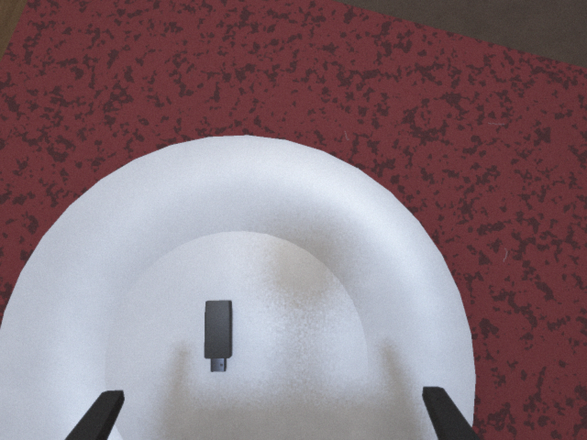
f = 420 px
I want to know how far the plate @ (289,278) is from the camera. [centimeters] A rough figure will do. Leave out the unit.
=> 23
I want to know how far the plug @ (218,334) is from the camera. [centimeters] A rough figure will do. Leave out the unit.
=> 22
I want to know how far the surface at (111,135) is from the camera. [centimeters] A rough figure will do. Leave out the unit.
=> 24
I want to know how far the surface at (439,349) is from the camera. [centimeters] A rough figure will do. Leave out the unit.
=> 21
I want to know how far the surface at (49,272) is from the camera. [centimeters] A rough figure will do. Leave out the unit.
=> 22
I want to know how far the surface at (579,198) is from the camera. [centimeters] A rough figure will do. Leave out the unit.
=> 24
